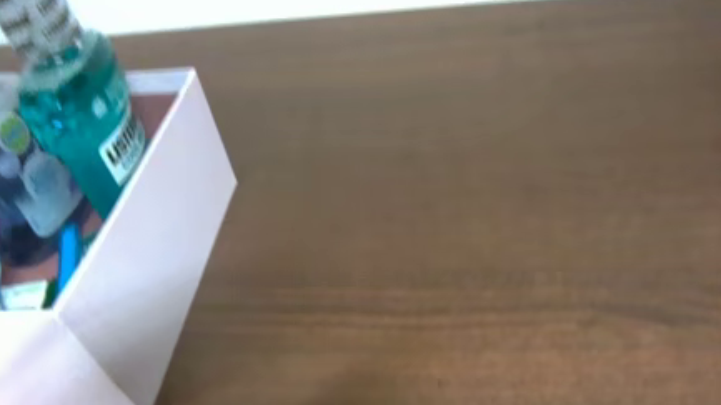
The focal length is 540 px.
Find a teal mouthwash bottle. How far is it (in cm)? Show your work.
Position in the image: (75, 109)
Edge pixels: (18, 103), (120, 67)
Span in pixels = √((120 − 18)² + (103 − 67)²) = 108 px
Physical span ≈ 5.3 cm
Distance = focal length × physical span / span in pixels = 540 × 5.3 / 108 = 26.5 cm
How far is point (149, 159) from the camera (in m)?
0.281
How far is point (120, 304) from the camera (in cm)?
25.7
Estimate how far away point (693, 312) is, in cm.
29.4
